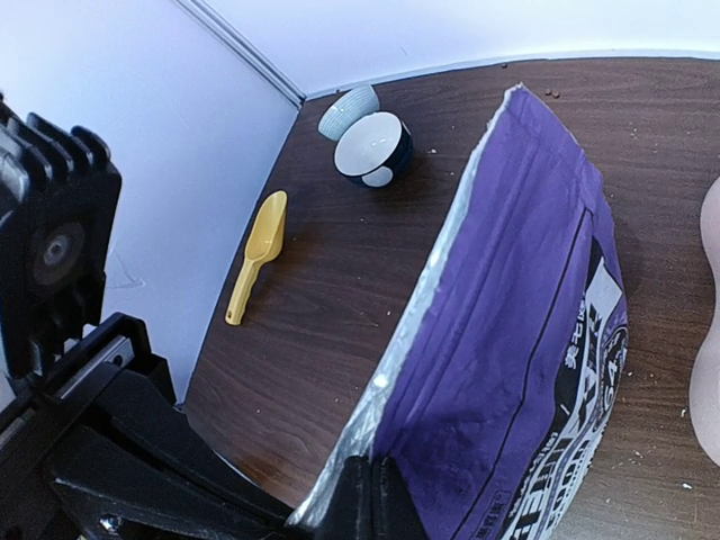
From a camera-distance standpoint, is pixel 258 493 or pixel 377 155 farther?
pixel 377 155

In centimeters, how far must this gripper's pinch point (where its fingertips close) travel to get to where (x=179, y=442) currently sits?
5.5

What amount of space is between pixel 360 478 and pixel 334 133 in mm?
551

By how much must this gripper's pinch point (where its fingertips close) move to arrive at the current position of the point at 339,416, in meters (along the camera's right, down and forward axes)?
(-0.034, 0.128, 0.349)

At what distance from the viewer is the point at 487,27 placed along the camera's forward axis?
484 mm

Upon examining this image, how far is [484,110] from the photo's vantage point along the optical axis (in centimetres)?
49.8

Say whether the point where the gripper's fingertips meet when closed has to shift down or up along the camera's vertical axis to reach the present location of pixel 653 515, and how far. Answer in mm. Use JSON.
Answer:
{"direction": "down", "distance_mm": 167}

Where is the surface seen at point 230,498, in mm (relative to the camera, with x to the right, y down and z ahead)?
(-37, 63, 87)

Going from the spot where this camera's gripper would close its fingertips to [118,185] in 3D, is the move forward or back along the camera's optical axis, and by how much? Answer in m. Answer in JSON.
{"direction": "back", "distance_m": 0.024}

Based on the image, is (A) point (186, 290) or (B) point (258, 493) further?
(A) point (186, 290)

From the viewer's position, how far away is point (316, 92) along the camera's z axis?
2.542ft

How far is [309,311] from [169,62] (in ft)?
1.740

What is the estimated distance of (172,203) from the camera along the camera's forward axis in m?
0.632

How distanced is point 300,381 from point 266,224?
255 mm

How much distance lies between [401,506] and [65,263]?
8.4 cm

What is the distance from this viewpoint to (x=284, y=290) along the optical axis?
0.580 m

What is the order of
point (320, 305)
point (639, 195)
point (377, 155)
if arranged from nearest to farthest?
point (639, 195), point (377, 155), point (320, 305)

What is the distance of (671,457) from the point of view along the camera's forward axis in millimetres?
234

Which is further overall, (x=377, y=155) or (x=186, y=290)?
(x=186, y=290)

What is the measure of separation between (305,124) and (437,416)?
2.423 ft

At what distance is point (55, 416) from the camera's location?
0.077 meters

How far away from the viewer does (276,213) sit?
1.920 ft

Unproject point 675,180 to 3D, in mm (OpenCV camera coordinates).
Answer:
(339, -95, 314)

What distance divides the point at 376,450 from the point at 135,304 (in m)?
0.653

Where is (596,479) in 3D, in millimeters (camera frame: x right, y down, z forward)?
(210, 194, 266)

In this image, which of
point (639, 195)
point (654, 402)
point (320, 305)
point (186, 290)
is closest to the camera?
point (654, 402)

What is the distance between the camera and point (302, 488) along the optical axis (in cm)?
42.8
